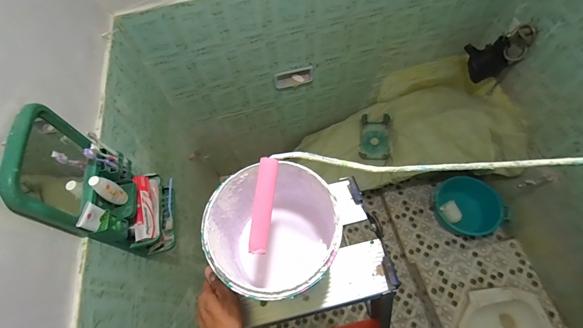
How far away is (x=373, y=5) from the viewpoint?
5.026 ft

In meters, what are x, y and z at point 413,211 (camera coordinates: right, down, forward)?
(0.949, 0.368, 2.304)

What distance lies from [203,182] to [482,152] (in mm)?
1856

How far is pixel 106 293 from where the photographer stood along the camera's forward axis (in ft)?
2.673

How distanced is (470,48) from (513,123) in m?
0.539

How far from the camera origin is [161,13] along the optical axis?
49.58 inches

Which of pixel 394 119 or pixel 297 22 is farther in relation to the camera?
pixel 394 119

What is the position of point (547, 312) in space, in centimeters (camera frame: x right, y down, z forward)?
(153.8, 89.5, 178.3)

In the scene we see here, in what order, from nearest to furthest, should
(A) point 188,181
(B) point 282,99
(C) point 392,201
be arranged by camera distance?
(A) point 188,181 → (B) point 282,99 → (C) point 392,201

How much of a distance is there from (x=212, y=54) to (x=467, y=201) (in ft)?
6.433

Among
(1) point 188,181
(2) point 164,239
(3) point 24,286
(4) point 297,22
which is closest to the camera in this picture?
(3) point 24,286

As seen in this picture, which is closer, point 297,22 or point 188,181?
point 297,22

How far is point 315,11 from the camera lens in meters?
1.443

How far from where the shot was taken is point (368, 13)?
1567 mm

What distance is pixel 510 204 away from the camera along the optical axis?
1877mm

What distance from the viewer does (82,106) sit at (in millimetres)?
873

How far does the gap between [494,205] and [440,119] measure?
29.11 inches

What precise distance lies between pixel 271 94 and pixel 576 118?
1.640 m

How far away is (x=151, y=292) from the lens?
1035 millimetres

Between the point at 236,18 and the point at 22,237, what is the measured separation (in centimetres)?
115.9

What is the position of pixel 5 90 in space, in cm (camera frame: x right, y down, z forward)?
(-62.3, -15.9, 64.7)

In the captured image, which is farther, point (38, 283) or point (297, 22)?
point (297, 22)

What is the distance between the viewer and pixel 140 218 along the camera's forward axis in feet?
3.058
